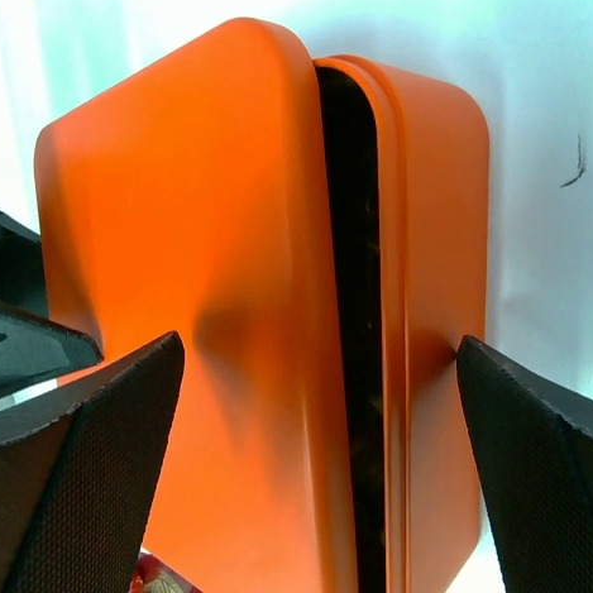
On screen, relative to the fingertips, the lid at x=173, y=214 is higher.
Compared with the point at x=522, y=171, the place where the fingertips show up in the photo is lower.
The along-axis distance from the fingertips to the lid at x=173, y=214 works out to 3.1 cm.
